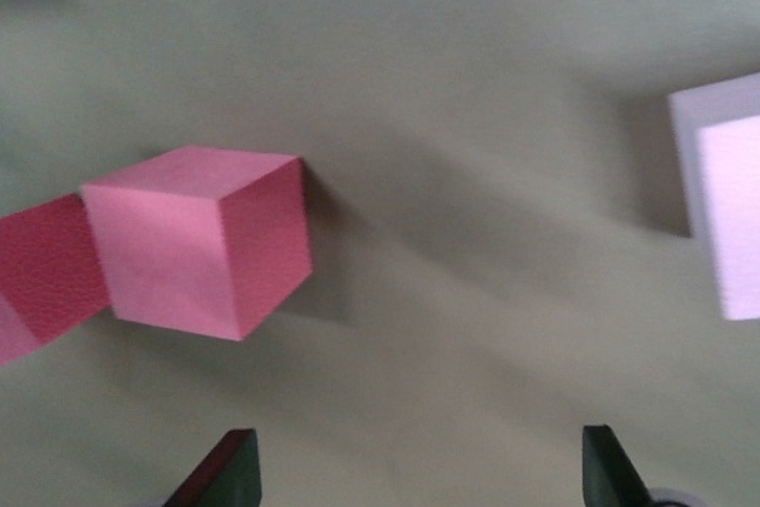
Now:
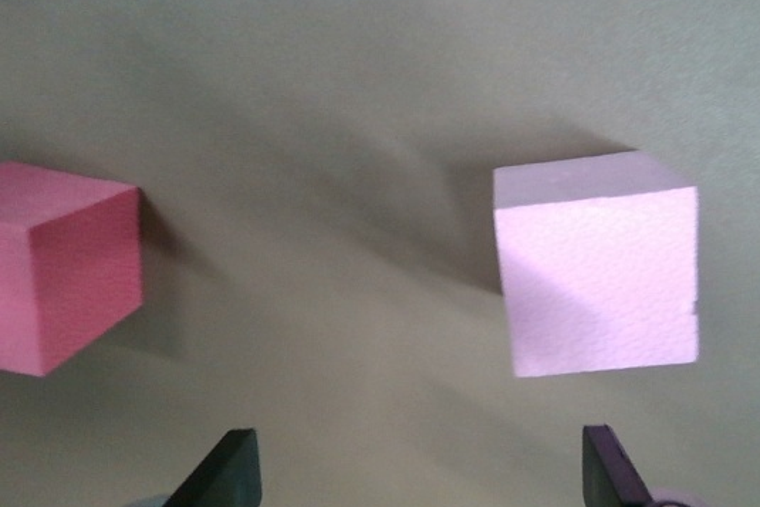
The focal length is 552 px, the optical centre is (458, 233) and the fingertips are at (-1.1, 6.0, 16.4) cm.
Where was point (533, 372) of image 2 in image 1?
[749, 314]
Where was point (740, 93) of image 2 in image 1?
out of view
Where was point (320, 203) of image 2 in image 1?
[479, 154]
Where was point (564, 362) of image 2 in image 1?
out of view
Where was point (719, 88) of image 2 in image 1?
out of view
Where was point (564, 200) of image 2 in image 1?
out of view
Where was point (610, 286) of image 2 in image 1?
out of view
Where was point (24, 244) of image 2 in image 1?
[214, 216]
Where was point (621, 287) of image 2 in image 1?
out of view
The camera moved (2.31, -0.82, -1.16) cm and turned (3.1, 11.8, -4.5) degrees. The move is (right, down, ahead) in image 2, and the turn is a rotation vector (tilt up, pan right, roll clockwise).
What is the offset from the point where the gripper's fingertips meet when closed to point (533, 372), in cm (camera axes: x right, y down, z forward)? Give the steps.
In image 1: (749, 314)
Lens distortion: small
Corrected for the turn = (749, 314) rotated by (-3.1, -11.8, 4.5) degrees = (611, 354)
Parallax in x = 611 - 533 = 78 px
Pixels from centre = 611 - 458 = 153 px
Depth = (focal length * move right - pixels from centre * move ahead) / parallax = (552 * 2.31 - 153 * (-1.16)) / 78 = (1275.12 - (-177.48)) / 78 = 1452.6 / 78 = 18.6 cm
Right of the camera = (x - centre x) * depth / focal length = (533 - 458) * 18.6 / 552 = 2.5 cm
Down from the camera = (y - centre y) * depth / focal length = (372 - 233) * 18.6 / 552 = 4.7 cm
Offset = (right, down, depth) - fingertips = (2.5, 4.7, 18.6) - (-1.1, 6.0, 16.4) = (3.6, -1.3, 2.2) cm
Would closing now pinch that exact spot? no
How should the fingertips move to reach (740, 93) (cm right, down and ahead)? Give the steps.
In image 1: out of view, so can't triangulate
Depth ~ 20.6 cm
Right of the camera ~ 10.7 cm
Down from the camera ~ -5.3 cm
Offset = (right, down, depth) - fingertips = (10.7, -5.3, 20.6) - (-1.1, 6.0, 16.4) = (11.8, -11.3, 4.2) cm
Would closing now pinch that exact spot? no
